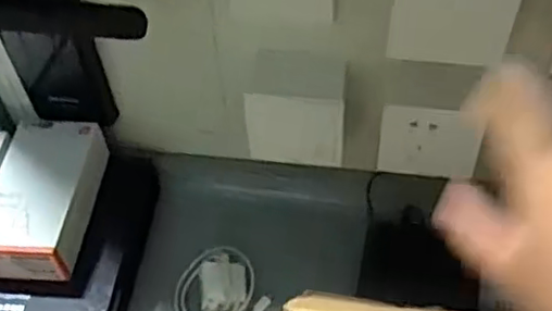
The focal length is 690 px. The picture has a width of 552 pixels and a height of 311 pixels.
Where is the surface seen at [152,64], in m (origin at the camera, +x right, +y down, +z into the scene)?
(-0.126, -0.092, 0.722)

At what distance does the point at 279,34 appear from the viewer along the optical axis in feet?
2.052

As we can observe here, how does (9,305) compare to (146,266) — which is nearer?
(9,305)

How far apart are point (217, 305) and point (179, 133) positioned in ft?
0.675

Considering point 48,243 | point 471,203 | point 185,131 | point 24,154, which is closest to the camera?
point 471,203

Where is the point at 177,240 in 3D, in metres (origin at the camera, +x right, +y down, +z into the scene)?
(-0.111, 0.099, 0.786)

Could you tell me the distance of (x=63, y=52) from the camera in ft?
2.187

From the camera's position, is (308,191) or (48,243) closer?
(48,243)

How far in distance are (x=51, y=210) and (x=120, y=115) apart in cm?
14.2

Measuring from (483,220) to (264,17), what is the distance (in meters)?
0.344

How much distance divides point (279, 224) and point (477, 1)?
39.0cm

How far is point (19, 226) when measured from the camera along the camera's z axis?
0.631 m

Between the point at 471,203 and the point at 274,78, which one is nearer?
the point at 471,203

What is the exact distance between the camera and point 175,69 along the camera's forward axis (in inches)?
28.82

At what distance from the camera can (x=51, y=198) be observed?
0.649 metres

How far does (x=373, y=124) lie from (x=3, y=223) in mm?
351

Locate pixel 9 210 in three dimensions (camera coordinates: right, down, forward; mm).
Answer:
(-245, 52, 645)

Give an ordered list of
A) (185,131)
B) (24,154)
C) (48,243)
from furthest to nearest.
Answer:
(185,131)
(24,154)
(48,243)

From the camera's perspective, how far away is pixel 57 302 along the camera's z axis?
0.634 metres

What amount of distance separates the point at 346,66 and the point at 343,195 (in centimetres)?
20.6

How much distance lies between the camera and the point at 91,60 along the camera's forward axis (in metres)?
0.669

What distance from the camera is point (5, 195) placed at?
0.655m

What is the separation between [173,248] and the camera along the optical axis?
2.578ft
